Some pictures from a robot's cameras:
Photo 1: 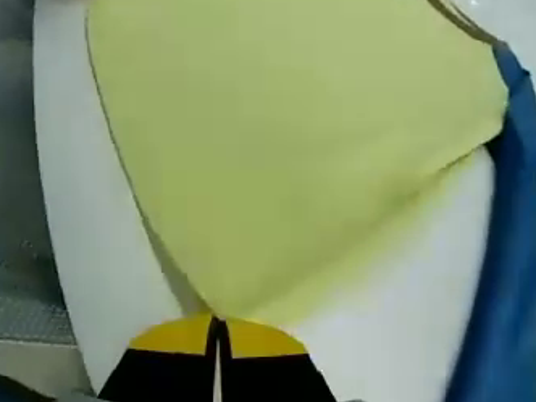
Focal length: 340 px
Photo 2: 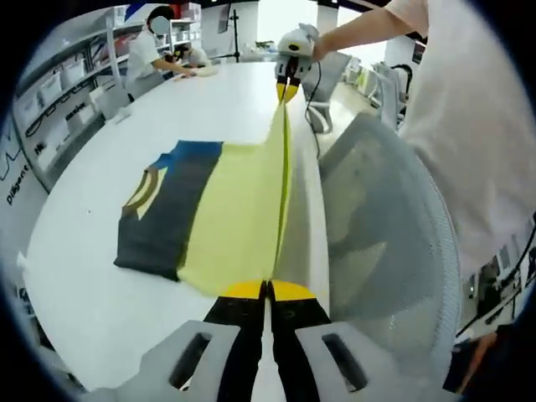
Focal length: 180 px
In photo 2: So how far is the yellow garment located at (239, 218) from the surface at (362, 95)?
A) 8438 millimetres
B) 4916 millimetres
B
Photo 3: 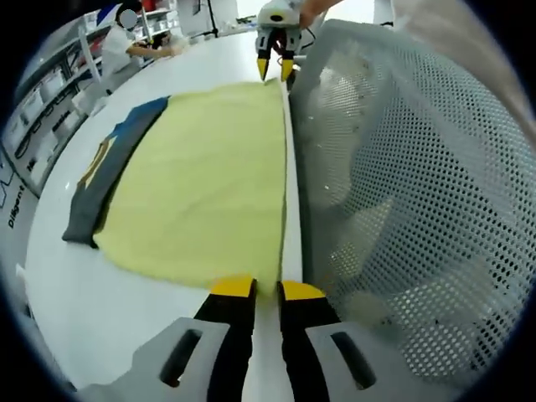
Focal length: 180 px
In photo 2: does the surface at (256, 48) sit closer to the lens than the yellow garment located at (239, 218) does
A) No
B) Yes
A
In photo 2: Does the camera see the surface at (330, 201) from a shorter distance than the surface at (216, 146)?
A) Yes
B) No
A
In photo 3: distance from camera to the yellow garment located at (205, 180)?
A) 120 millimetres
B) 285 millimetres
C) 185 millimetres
C
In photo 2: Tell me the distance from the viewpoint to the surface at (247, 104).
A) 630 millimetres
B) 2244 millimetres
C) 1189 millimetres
A
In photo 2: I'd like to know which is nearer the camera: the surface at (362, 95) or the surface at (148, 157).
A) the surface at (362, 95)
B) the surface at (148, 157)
B
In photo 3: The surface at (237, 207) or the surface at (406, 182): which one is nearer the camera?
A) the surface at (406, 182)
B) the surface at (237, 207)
A
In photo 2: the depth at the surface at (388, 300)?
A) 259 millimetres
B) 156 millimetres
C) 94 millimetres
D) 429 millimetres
B
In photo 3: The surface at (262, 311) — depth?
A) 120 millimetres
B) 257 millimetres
A
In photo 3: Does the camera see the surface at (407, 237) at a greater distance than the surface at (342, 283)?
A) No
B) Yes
A
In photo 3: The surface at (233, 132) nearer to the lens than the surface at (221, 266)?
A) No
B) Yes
A
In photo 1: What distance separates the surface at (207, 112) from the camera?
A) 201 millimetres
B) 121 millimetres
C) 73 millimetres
A
